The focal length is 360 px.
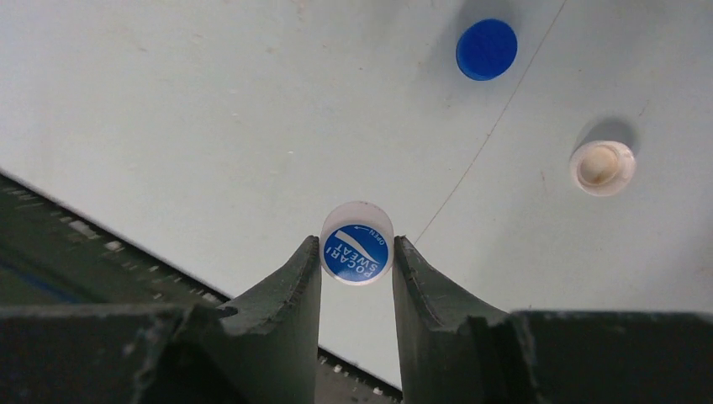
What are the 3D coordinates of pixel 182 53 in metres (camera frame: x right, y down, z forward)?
(-0.106, -0.089, 0.215)

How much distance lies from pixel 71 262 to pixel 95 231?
31 millimetres

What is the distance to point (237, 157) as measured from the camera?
227 millimetres

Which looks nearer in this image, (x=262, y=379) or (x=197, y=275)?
(x=262, y=379)

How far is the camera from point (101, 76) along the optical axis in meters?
0.223

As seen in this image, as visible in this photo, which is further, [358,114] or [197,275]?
[197,275]

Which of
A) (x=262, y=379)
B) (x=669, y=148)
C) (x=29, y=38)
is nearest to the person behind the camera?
(x=262, y=379)

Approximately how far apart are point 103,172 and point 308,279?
8.13 inches

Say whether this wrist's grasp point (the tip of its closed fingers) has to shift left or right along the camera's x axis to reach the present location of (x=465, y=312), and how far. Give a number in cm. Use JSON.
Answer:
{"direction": "right", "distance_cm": 2.3}

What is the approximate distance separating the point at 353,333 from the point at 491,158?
146 mm

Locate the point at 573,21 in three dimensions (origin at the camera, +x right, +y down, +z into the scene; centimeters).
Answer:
(11.4, -9.6, 19.1)

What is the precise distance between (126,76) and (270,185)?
111 mm

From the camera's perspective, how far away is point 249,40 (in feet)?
0.687

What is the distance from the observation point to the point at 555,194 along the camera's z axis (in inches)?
8.39

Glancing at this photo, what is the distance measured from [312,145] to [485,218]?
11.5 centimetres

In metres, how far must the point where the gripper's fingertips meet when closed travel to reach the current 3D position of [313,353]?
0.045

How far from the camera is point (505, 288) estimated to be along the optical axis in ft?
0.755

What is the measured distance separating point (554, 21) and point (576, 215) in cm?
11.0

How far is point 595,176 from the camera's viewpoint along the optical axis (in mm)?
207

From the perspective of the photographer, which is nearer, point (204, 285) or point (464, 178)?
point (464, 178)

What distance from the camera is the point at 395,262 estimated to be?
0.453 feet

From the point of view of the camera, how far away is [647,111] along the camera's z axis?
0.648 feet

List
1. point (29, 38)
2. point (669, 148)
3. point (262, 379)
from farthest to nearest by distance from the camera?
point (29, 38) → point (669, 148) → point (262, 379)

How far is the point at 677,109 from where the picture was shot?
0.196 metres

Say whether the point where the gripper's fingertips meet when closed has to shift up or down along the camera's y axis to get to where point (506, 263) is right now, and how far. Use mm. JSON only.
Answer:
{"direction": "down", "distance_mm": 21}

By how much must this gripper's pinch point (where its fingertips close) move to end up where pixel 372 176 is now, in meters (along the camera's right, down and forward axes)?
(0.008, -0.034, 0.072)

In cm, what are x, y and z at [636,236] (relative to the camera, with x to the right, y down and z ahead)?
(16.6, 2.1, 21.4)
